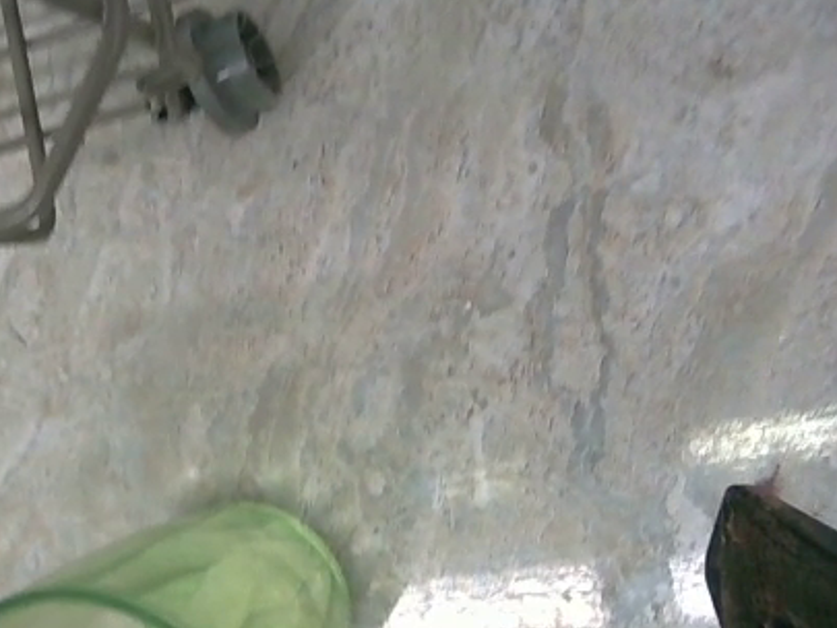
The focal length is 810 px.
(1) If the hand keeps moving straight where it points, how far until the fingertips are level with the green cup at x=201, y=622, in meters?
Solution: 0.036 meters in the pointing direction.
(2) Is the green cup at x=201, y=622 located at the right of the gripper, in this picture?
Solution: No.
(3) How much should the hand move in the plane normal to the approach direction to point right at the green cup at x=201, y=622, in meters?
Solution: It's 0.021 meters left and 0.061 meters down in the gripper's frame.
